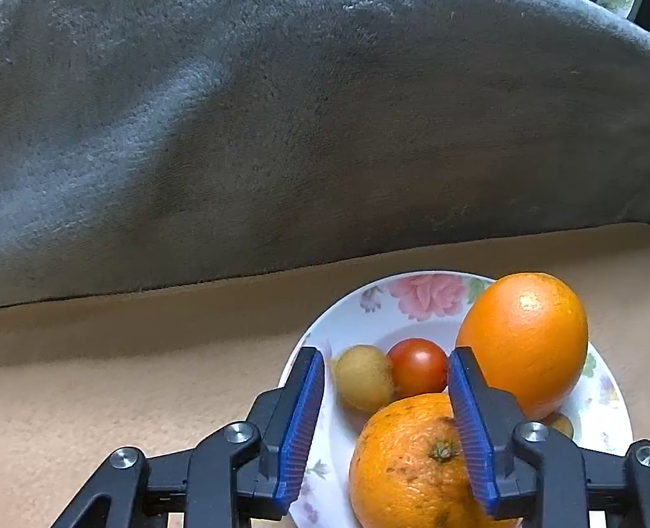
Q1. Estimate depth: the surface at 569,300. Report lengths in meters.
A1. 0.148 m, roughly.

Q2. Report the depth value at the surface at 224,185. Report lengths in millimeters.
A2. That's 158 mm.

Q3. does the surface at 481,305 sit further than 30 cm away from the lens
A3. No.

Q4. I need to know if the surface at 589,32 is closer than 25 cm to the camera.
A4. Yes.

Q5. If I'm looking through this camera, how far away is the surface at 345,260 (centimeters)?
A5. 21.9 cm.

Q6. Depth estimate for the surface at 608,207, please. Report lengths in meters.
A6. Depth: 0.266 m.

